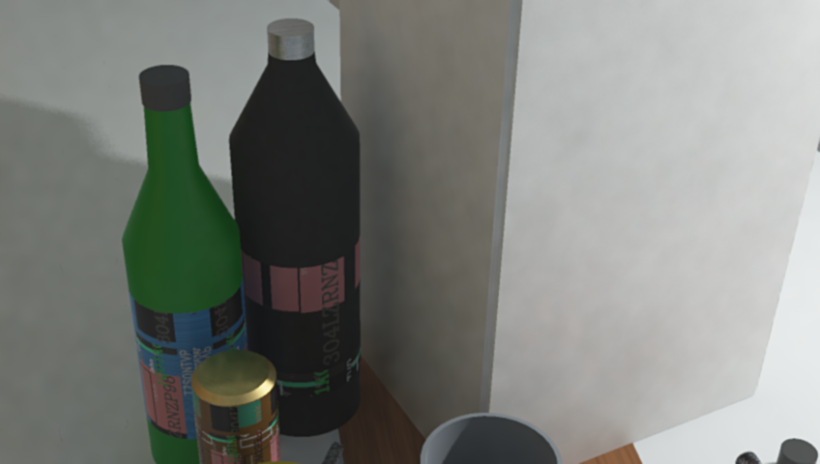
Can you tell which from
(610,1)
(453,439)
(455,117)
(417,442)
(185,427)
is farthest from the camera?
(417,442)

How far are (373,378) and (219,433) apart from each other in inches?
8.90

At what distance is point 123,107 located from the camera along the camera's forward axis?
4.255 ft

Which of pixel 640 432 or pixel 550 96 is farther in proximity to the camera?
pixel 640 432

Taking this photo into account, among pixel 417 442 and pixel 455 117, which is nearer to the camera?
pixel 455 117

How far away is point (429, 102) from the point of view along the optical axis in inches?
27.73

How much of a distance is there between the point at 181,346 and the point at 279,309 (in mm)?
76

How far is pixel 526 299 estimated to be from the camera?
71.0cm

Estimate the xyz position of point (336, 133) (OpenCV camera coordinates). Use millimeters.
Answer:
(-48, -64, 730)

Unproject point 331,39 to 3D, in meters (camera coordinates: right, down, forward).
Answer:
(-0.104, -0.254, 1.477)

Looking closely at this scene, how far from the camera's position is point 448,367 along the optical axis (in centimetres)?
77.7

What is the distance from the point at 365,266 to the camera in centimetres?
87.1

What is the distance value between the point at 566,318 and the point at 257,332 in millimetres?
222

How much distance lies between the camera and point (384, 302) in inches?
33.59

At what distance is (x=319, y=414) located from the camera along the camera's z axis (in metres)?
0.836

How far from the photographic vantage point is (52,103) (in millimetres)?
1301

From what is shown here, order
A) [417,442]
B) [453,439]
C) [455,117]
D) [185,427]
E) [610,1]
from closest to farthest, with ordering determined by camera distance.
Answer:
[610,1]
[455,117]
[453,439]
[185,427]
[417,442]

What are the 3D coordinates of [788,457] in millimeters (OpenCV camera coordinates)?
(272, 162, 807)

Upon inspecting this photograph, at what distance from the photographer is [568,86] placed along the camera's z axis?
637mm

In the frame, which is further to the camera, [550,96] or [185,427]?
[185,427]

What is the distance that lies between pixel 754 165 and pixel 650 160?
9.6cm

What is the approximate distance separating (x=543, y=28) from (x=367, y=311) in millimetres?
348

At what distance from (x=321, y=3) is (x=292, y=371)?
0.881 metres
